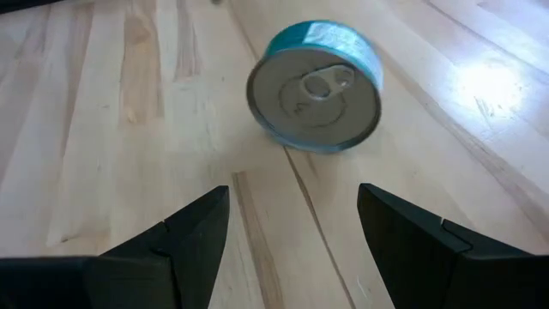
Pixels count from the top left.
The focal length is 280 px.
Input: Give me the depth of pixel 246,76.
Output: about 272 millimetres
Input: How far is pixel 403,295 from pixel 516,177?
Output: about 162 millimetres
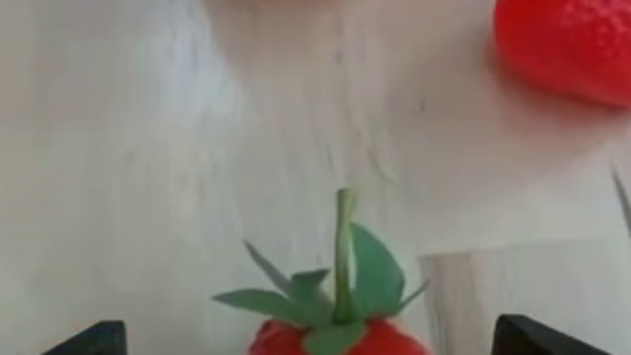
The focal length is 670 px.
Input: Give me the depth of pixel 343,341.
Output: about 103 millimetres
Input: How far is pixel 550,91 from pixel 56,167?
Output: about 110 millimetres
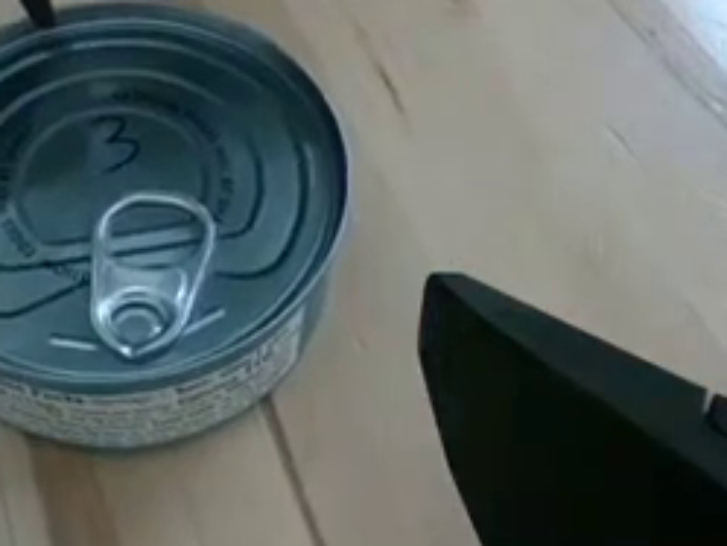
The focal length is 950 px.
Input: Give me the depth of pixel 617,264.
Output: about 211 millimetres
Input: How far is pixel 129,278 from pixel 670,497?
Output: about 106 millimetres
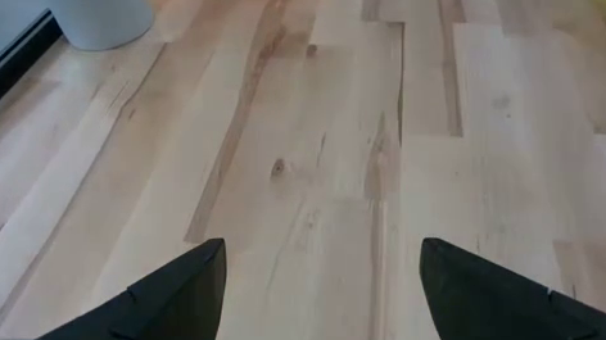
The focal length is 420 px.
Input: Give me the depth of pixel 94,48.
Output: about 413 millimetres
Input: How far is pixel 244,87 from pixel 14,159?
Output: about 192 millimetres
